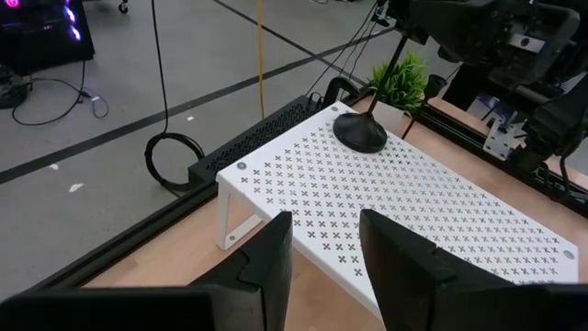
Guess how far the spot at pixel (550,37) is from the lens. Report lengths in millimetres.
232 millimetres

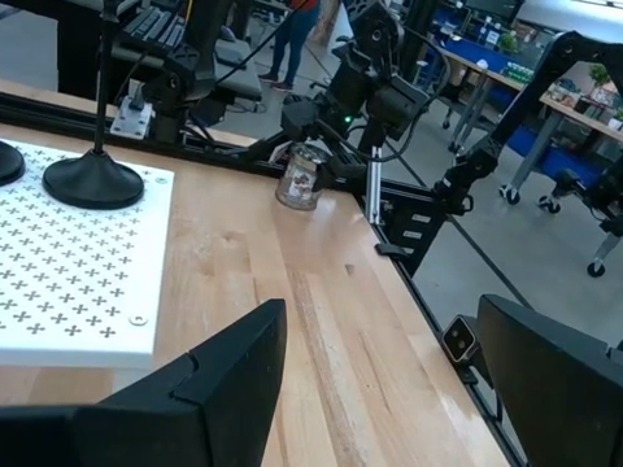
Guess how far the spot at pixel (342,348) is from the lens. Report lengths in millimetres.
470 millimetres

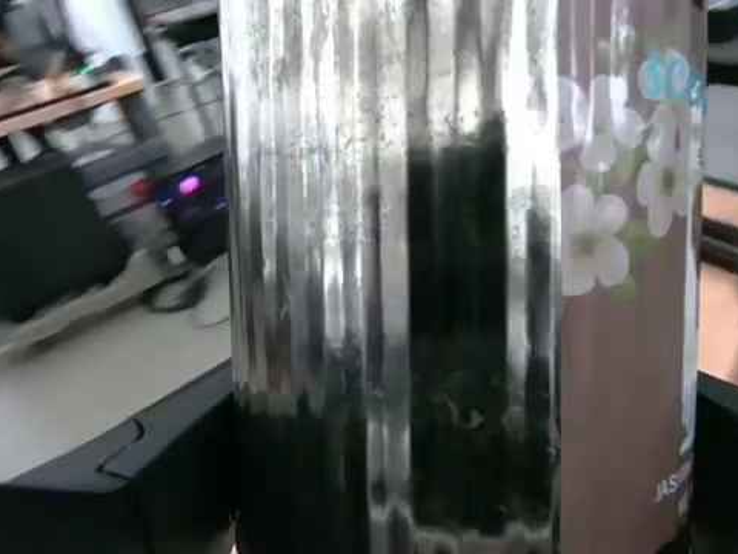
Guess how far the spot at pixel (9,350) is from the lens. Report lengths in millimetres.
2114 millimetres

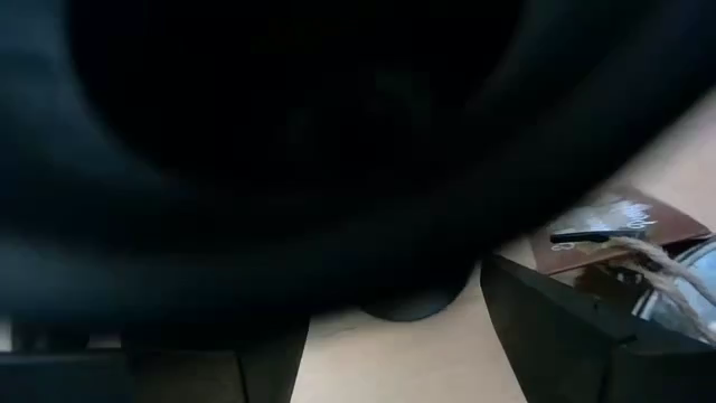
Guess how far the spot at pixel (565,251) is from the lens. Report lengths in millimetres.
141 millimetres

